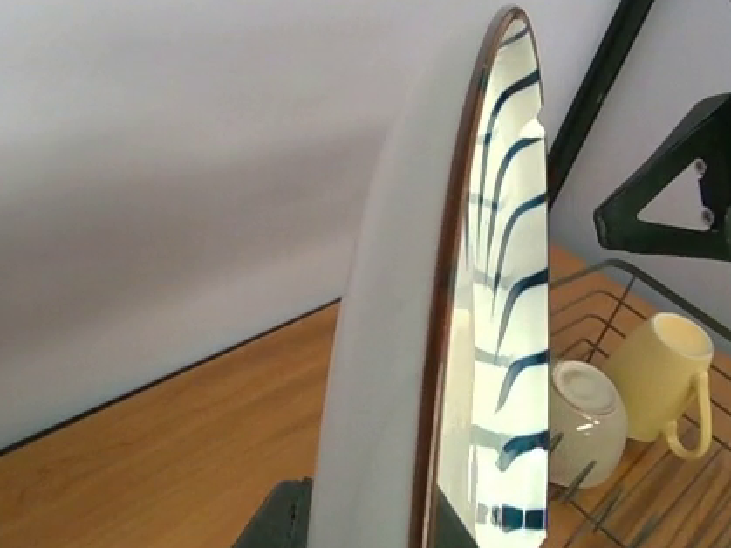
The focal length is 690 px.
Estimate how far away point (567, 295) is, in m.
0.846
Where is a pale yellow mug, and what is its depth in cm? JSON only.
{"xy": [667, 372], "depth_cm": 58.9}
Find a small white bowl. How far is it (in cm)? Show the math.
Position in the image: (585, 417)
Opposite edges: (587, 488), (590, 366)
Size in the image = sqrt((590 - 587)**2 + (488 - 366)**2) = 122 px
Real size ~ 10.3 cm
Depth = focal length * real size / size in the image = 690 * 10.3 / 122 = 58.3 cm
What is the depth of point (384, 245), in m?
0.075
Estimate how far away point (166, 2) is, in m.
0.380
